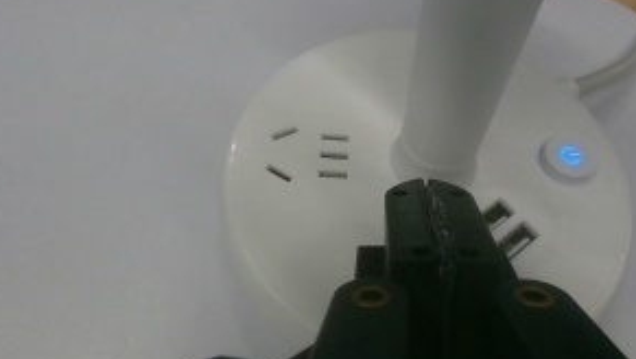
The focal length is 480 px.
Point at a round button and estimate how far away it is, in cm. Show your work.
Location: (567, 158)
Endpoints: (540, 159), (593, 159)
Apparent span = 593 - 540 = 53 px
Actual span ≈ 1.6 cm
Depth = focal length * actual span / apparent span = 480 * 1.6 / 53 = 14.5 cm
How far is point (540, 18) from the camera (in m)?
0.22
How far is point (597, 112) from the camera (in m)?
0.19
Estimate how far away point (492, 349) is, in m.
0.07
